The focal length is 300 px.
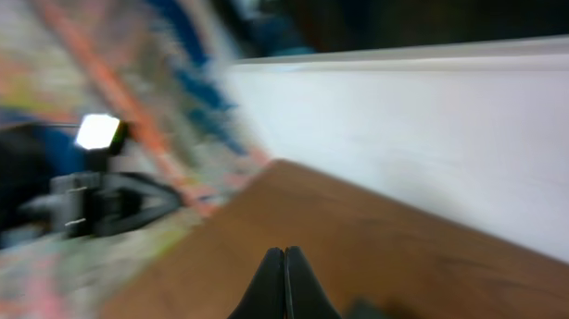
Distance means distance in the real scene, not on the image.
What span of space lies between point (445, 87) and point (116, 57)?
1030 millimetres

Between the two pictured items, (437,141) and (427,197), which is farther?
(427,197)

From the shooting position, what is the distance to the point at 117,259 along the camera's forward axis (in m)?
1.15

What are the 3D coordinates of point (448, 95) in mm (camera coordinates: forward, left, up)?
(505, -276, 107)

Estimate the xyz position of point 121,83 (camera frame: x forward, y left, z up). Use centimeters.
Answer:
(105.9, 58.1, 27.1)

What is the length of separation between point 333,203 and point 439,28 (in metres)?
0.52

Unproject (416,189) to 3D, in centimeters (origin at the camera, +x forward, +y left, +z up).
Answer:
(70.6, -30.9, -6.9)

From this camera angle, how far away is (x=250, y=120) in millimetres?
1270

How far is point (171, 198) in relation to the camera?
32.0cm

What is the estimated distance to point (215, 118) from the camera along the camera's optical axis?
1.28 metres

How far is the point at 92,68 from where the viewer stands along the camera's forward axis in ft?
3.28

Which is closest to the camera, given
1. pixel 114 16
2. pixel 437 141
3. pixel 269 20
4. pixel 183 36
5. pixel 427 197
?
pixel 437 141

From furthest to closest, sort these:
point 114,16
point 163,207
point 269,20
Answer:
point 114,16, point 269,20, point 163,207

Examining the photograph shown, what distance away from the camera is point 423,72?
517mm

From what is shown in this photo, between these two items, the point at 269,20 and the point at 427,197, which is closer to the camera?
the point at 427,197

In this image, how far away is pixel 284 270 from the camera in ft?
0.26

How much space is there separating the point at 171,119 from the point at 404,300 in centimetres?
100.3

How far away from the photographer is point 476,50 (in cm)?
43.8

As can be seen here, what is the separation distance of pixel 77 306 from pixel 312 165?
1.01 m

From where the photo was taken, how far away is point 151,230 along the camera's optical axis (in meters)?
1.22

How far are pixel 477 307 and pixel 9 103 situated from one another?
132.1cm

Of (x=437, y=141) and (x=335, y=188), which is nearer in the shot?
(x=437, y=141)

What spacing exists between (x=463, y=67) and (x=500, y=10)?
0.438 ft
